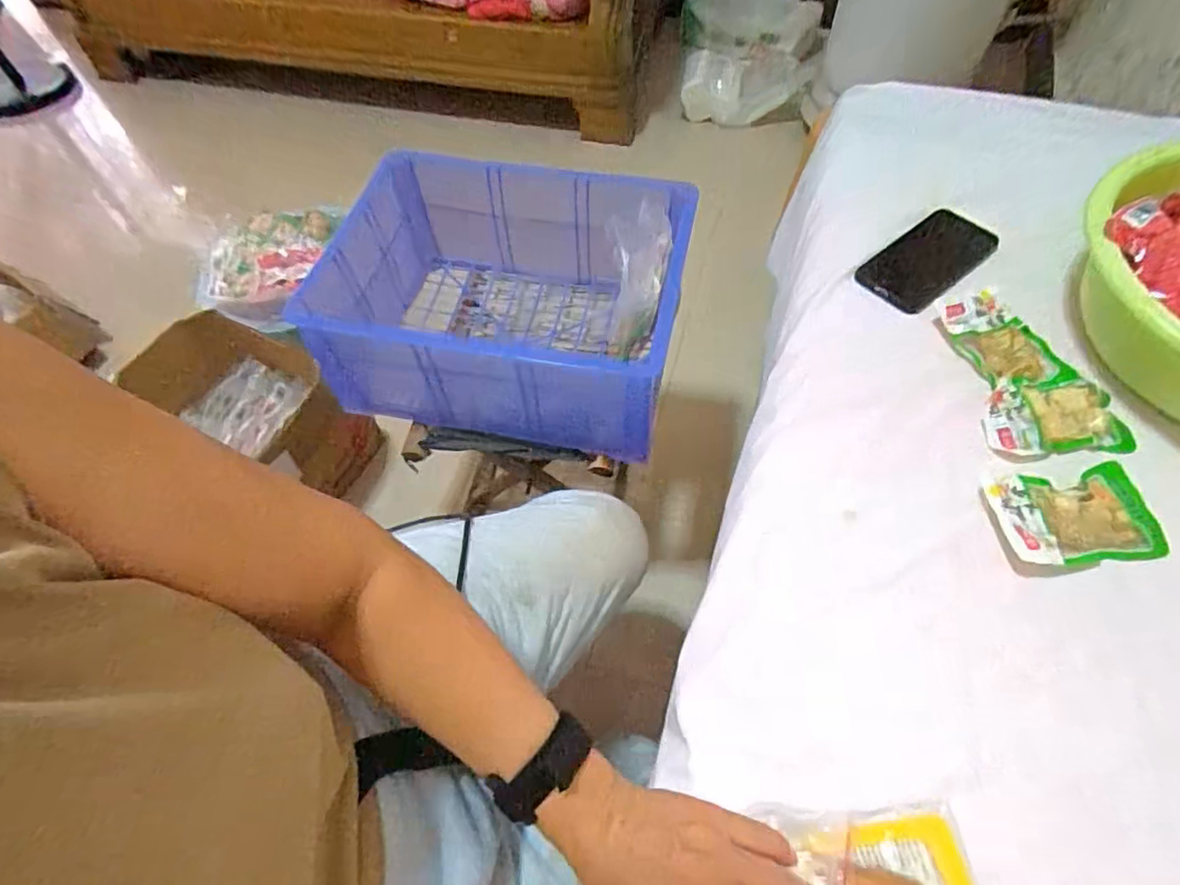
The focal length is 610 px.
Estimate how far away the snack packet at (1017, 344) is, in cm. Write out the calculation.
Edges: (939, 311), (1079, 378)
True span ≈ 14.7 cm
Span in pixels = √((1079 - 939)² + (378 - 311)²) = 155 px
Distance = focal length × true span / span in pixels = 610 × 14.7 / 155 = 57.9 cm
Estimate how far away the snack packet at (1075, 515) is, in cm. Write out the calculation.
Edges: (998, 529), (1148, 508)
True span ≈ 12.0 cm
Span in pixels = √((1148 - 998)² + (529 - 508)²) = 151 px
Distance = focal length × true span / span in pixels = 610 × 12.0 / 151 = 48.5 cm
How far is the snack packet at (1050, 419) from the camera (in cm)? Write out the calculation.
Edges: (983, 434), (1130, 430)
True span ≈ 12.8 cm
Span in pixels = √((1130 - 983)² + (434 - 430)²) = 147 px
Distance = focal length × true span / span in pixels = 610 × 12.8 / 147 = 53.1 cm
